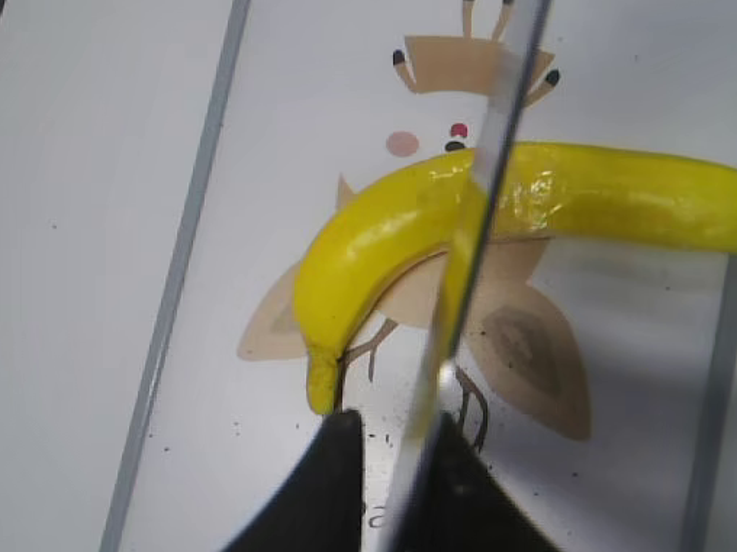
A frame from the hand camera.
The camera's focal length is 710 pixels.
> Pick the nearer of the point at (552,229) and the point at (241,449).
The point at (552,229)
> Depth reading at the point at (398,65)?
292 millimeters
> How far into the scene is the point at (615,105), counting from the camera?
273 millimeters
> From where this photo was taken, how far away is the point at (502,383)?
270 millimeters
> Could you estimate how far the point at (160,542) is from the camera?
293 millimeters
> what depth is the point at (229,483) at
289 millimeters
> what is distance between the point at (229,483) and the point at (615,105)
213 millimeters
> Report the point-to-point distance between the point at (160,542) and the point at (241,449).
51 millimeters
